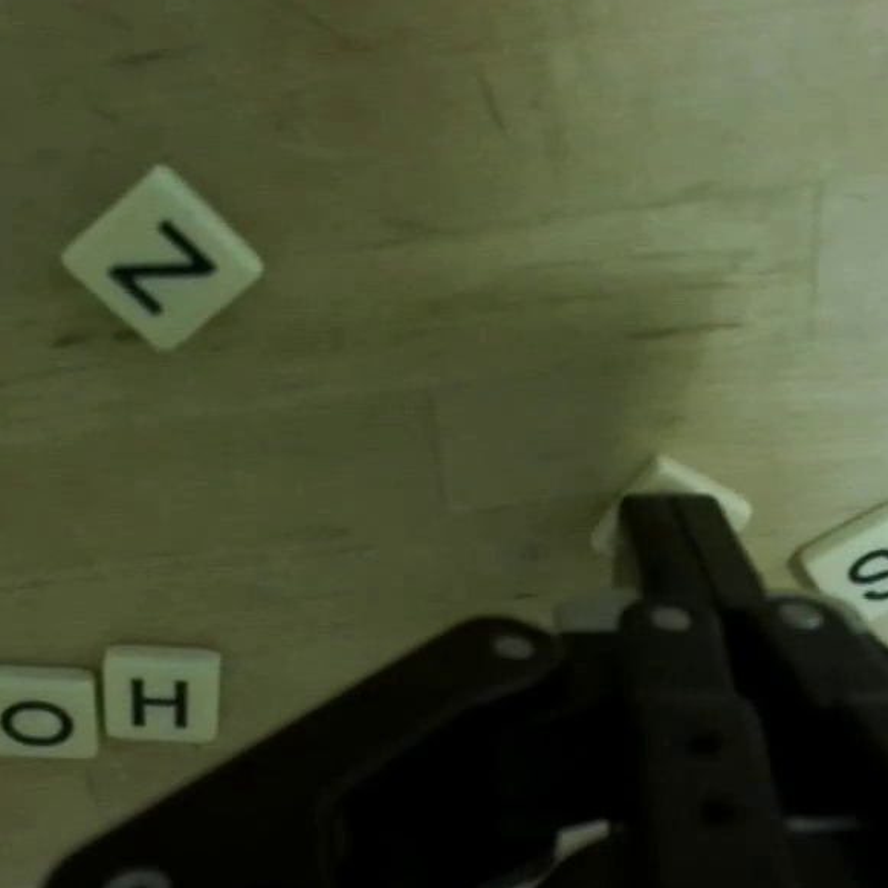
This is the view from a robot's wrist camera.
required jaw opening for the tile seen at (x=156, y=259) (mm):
18
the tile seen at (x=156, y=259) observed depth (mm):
143
